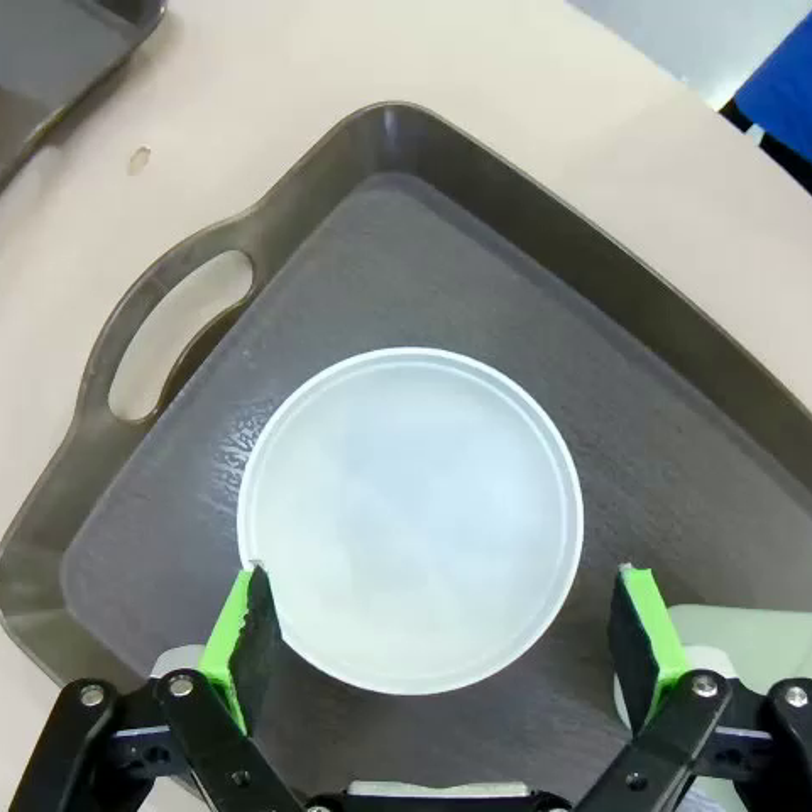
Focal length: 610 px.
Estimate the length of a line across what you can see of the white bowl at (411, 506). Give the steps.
Physical size ≈ 11.4 cm
Opposite edges: (329, 367), (495, 670)
Apparent size = √((495 - 329)² + (670 - 367)²) = 345 px
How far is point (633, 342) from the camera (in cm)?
27.3
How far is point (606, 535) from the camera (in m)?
0.26
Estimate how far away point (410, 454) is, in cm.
23.5
